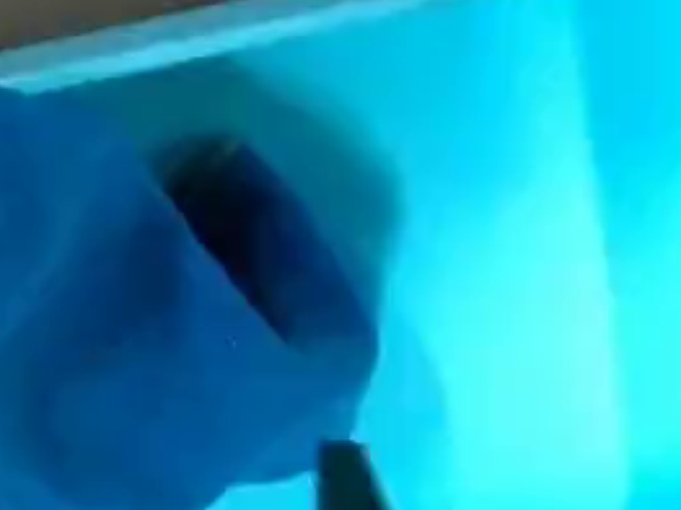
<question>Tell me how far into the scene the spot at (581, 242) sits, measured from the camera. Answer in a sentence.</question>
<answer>In camera coordinates, the spot at (581, 242) has a depth of 338 millimetres.</answer>
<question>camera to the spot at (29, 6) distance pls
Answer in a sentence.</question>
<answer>The spot at (29, 6) has a depth from the camera of 273 millimetres.</answer>
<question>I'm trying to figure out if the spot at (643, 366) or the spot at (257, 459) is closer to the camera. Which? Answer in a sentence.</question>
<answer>Looking at the spot at (643, 366) and the spot at (257, 459), the camera sits closer to the spot at (257, 459).</answer>
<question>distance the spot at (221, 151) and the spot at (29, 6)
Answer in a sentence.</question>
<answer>Taking depth into account, the spot at (221, 151) and the spot at (29, 6) are 70 millimetres apart.</answer>
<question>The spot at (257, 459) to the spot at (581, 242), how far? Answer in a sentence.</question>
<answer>The vector from the spot at (257, 459) to the spot at (581, 242) has a length of 152 millimetres.</answer>
